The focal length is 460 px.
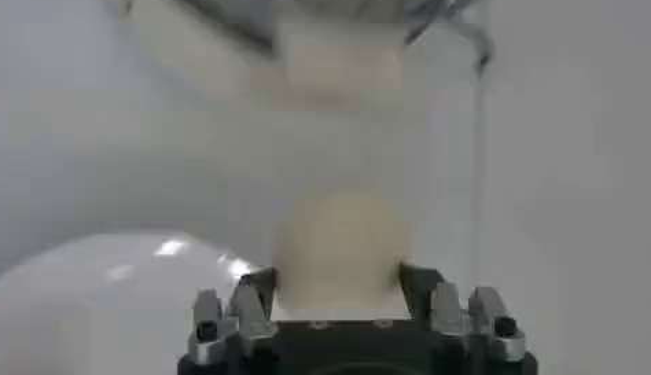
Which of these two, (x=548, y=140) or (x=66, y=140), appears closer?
(x=66, y=140)

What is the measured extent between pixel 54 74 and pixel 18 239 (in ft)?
0.462

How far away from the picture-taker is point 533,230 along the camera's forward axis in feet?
1.788

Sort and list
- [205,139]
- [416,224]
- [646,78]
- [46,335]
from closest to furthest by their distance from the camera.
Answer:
[46,335], [205,139], [416,224], [646,78]

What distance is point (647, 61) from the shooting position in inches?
27.01

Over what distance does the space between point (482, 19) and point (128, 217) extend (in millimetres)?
466

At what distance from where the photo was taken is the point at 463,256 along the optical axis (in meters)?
0.516

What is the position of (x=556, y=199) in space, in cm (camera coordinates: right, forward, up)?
(29.1, 57.2, -1.5)

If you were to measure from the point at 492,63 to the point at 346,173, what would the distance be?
237 millimetres

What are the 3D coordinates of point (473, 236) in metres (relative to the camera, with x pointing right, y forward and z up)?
(0.167, 0.519, -0.056)

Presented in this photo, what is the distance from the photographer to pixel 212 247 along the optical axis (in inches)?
16.56

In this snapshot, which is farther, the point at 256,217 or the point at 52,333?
the point at 256,217

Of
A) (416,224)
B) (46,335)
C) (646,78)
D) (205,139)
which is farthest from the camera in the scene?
(646,78)

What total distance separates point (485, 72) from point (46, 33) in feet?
1.530

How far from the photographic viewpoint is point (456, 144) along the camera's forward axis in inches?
21.41

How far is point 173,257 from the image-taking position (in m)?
0.404

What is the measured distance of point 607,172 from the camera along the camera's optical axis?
62.4cm

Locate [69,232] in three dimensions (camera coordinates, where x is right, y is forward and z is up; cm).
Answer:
(-21.3, 37.4, -3.7)

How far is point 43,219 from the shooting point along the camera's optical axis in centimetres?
36.7

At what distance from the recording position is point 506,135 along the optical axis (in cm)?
54.4

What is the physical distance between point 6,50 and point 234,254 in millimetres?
258

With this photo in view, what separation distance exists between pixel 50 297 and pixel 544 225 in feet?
1.719

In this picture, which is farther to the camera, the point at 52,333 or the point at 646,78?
the point at 646,78
